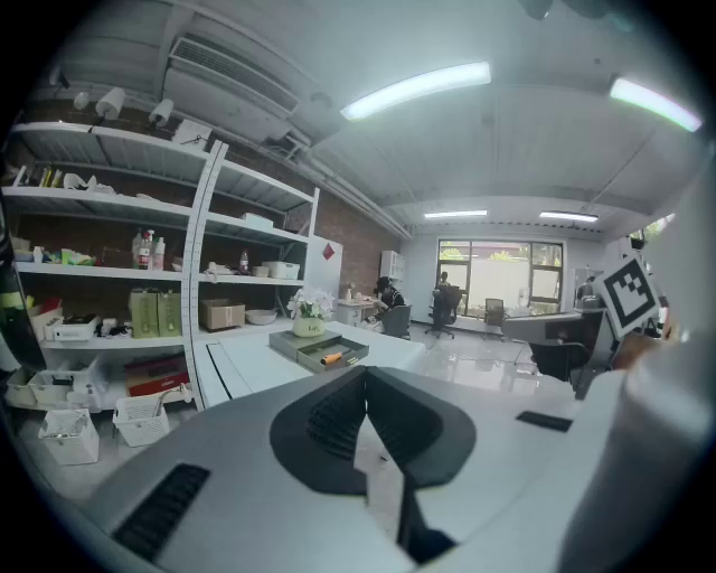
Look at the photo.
> What's the distance from my viewpoint to the screwdriver at (332,359)?
Approximately 0.52 m
> What's the distance from my viewpoint to point (368,180)?
Approximately 2.76 m
> What's the distance from my viewpoint to point (471,332)?
Approximately 3.89 m
> What's the distance from my viewpoint to point (272,275)?
Approximately 1.37 m
